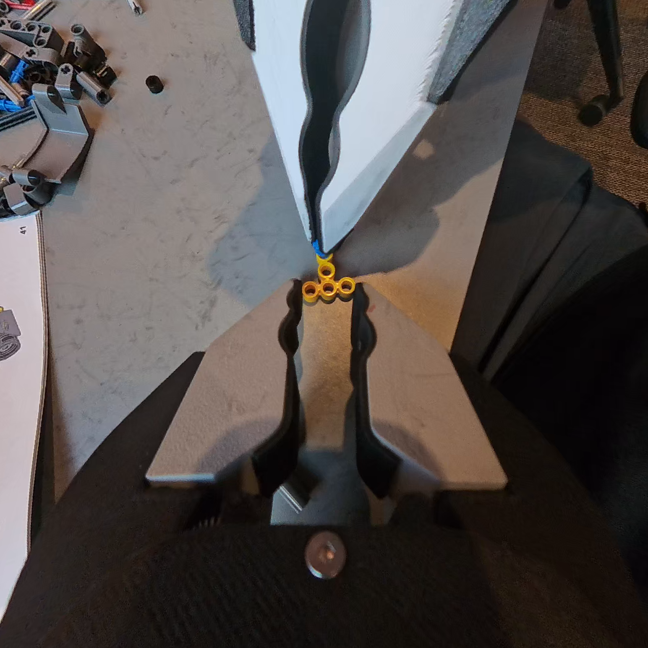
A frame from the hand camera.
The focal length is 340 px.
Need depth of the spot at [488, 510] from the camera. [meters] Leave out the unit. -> 0.059
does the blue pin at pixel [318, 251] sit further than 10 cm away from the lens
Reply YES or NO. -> YES
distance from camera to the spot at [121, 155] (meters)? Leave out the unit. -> 0.171
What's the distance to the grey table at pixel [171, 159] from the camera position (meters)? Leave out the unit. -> 0.170
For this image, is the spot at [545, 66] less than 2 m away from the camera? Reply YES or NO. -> YES
